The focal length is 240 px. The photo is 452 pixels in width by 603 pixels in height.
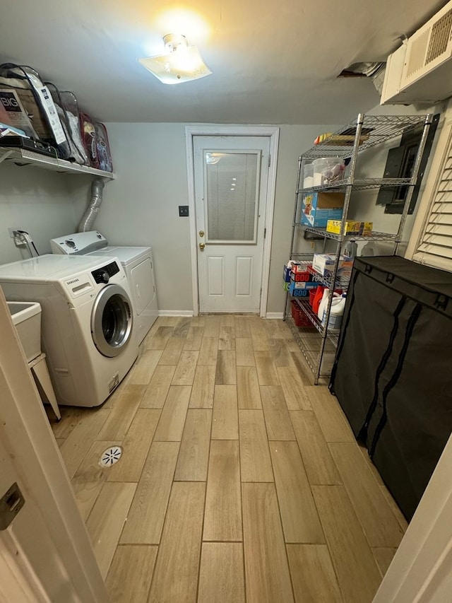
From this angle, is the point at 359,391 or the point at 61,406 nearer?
the point at 359,391

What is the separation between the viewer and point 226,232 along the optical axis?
272cm

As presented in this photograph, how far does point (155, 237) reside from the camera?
8.77ft

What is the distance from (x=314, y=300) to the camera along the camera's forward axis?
211cm

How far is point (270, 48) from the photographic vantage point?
1.25 m

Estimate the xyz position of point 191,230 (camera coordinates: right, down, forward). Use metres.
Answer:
(-0.39, -0.79, 2.65)

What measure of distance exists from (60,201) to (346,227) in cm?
260

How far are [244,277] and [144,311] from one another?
1224 mm

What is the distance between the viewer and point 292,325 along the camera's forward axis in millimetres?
2781

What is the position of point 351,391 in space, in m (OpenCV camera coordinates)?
(0.80, 0.57, 1.50)

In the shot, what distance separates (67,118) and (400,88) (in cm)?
207

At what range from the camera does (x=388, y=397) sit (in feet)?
3.79

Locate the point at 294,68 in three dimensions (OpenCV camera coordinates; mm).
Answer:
(406, -1390, 1412)

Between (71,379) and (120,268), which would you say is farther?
(120,268)

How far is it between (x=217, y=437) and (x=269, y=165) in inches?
98.9

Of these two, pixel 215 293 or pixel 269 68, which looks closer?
pixel 269 68

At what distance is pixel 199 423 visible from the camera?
156 cm

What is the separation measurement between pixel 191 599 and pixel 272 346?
1757 mm

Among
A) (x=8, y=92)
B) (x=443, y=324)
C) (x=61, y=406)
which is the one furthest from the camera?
(x=61, y=406)

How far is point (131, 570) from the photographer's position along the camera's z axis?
930 millimetres

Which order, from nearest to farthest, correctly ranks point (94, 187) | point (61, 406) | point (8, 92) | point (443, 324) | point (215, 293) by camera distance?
point (443, 324) < point (8, 92) < point (61, 406) < point (94, 187) < point (215, 293)

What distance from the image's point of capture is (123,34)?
1.17 m

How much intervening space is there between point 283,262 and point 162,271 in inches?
56.6
